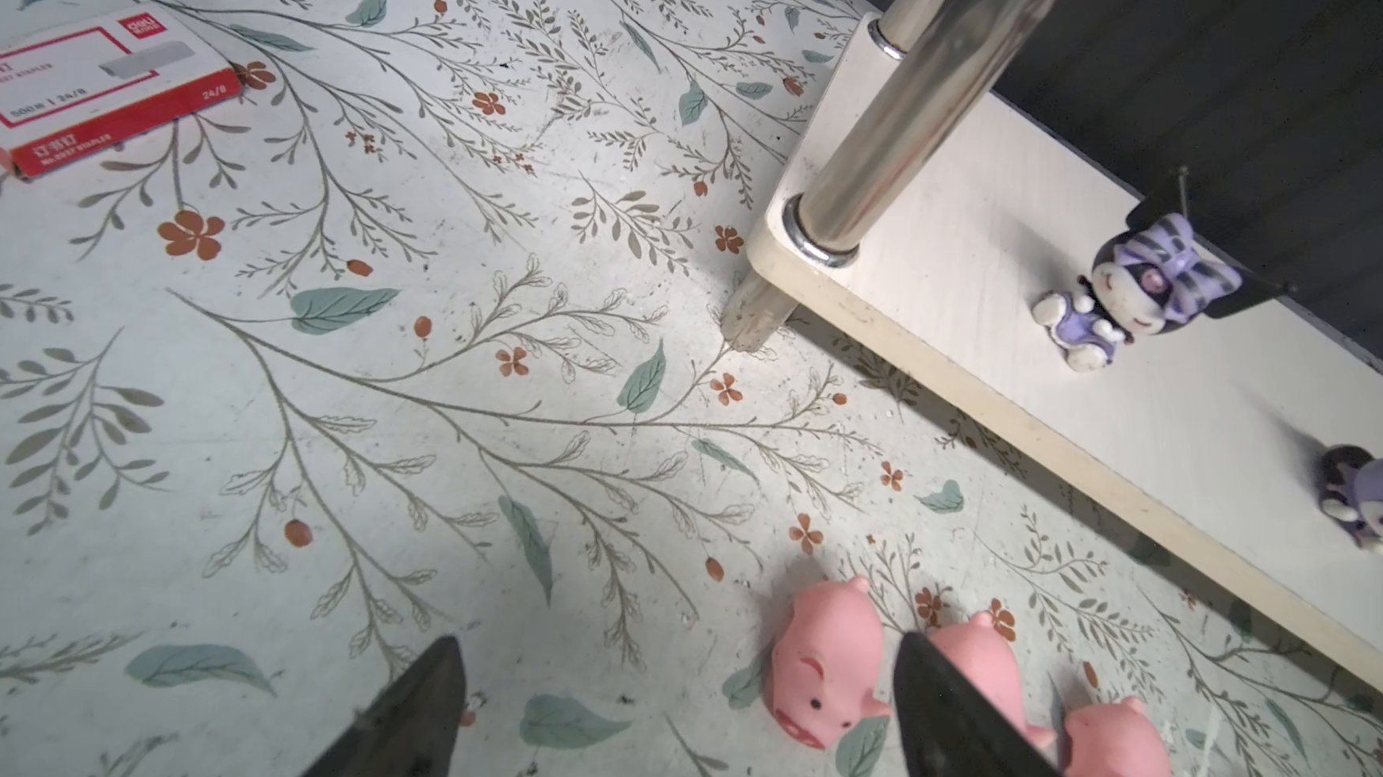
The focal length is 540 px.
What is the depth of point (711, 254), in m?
0.259
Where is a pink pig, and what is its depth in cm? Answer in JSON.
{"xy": [828, 652], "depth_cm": 16.6}
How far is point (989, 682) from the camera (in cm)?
18.1
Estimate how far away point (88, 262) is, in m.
0.164
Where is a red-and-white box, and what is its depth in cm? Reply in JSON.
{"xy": [45, 97], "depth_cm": 17.0}
